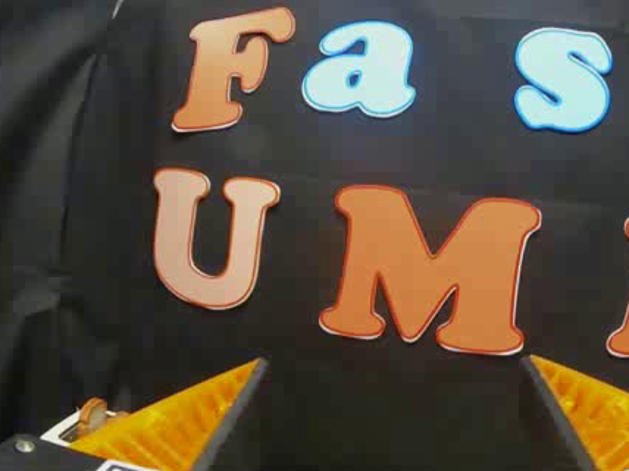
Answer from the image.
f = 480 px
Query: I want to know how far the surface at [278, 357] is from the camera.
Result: 90.0cm
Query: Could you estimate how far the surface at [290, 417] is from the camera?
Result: 87.5cm
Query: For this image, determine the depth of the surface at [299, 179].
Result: 92.8cm
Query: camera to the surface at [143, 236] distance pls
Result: 105.4cm
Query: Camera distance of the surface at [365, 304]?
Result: 84.6cm
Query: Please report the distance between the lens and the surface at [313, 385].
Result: 86.7cm
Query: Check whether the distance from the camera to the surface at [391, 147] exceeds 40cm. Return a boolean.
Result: true
